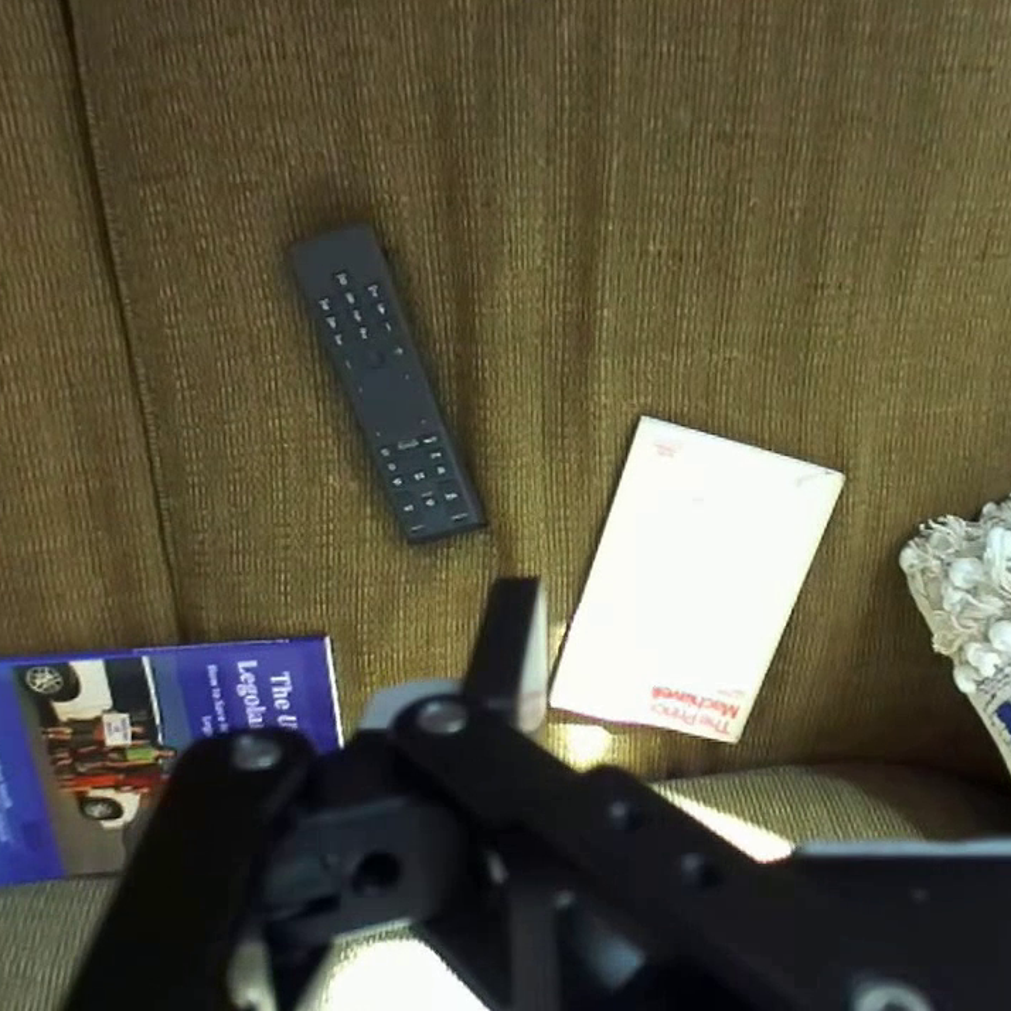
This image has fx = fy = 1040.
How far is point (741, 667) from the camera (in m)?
0.64
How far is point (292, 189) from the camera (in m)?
0.52
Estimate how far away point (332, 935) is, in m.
0.11
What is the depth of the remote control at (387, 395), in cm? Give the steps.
Physical size ≈ 17.2 cm
Endpoints: (324, 234), (443, 535)
Size in pixels = √((443 − 324)² + (535 − 234)²) = 324 px
Depth = focal length × physical size ÷ size in pixels = 1040 × 17.2 ÷ 324 = 55.2 cm
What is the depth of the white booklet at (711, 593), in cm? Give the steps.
Physical size ≈ 12.3 cm
Endpoints: (597, 555), (786, 619)
Size in pixels = √((786 − 597)² + (619 − 555)²) = 200 px
Depth = focal length × physical size ÷ size in pixels = 1040 × 12.3 ÷ 200 = 64.0 cm
